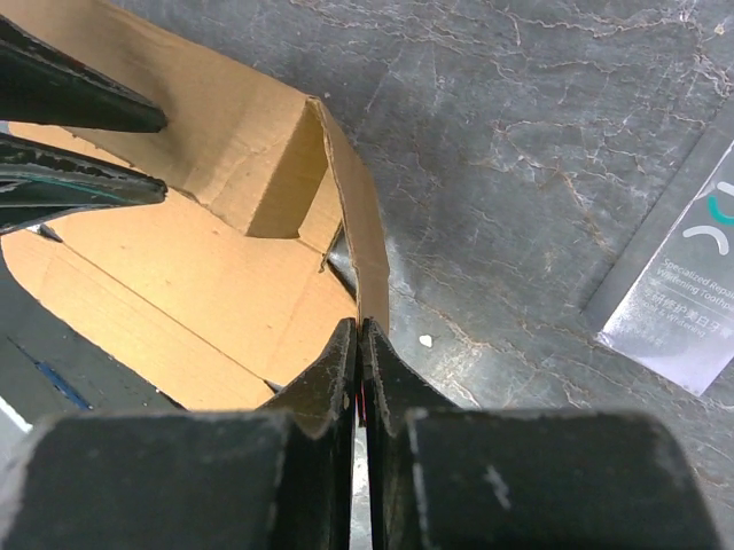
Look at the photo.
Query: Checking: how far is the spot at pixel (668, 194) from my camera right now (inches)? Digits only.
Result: 7.3
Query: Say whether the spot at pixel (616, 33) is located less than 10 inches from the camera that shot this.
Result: yes
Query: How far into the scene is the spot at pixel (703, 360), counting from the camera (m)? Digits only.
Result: 0.163
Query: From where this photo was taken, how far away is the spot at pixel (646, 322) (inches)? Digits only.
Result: 6.6
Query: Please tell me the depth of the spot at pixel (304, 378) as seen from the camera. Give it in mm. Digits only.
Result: 96
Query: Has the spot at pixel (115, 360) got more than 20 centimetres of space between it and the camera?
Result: yes
